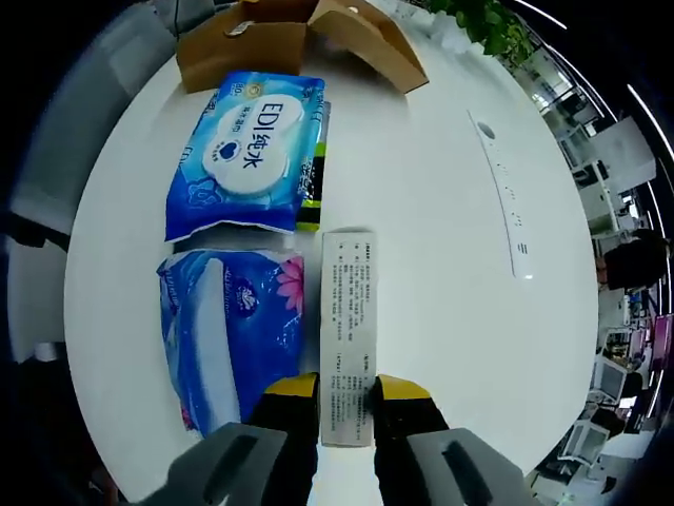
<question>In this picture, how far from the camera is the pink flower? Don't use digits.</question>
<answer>Nine centimetres.</answer>
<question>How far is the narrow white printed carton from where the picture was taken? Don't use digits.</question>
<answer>Eleven centimetres.</answer>
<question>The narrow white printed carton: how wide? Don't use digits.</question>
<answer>Three centimetres.</answer>
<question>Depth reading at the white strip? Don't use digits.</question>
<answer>Twenty-four centimetres.</answer>
